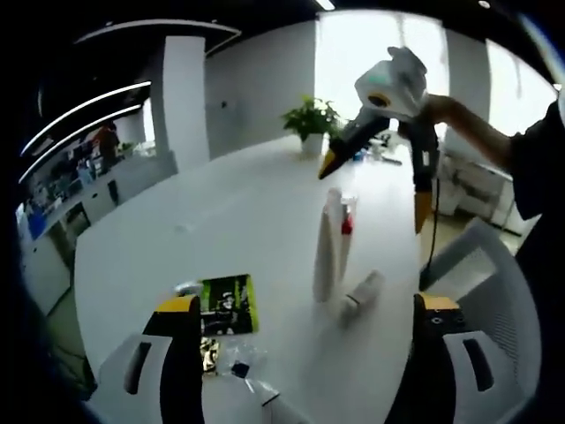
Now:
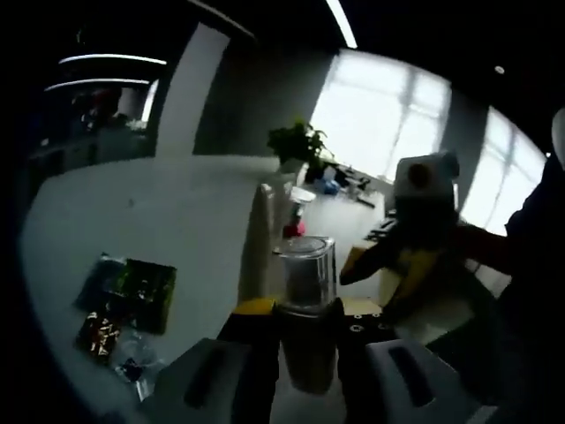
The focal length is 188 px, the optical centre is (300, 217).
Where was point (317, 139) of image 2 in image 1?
[330, 110]
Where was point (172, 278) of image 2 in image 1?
[248, 283]
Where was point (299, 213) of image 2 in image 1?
[349, 206]
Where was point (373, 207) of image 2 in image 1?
[401, 163]
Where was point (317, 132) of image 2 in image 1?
[327, 103]
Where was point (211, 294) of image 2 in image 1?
[286, 285]
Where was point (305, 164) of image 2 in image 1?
[325, 135]
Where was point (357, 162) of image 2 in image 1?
hidden
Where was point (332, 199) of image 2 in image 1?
[360, 165]
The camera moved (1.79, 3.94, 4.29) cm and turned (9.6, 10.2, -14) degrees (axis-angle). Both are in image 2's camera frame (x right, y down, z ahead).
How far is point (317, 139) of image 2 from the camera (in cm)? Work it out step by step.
Match in image 1: (330, 110)
Lens distortion: too large to triangulate
Estimated depth ≈ 103.8 cm
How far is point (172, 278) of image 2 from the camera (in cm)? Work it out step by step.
Match in image 1: (248, 283)
Lens distortion: too large to triangulate
Estimated depth ≈ 21.7 cm
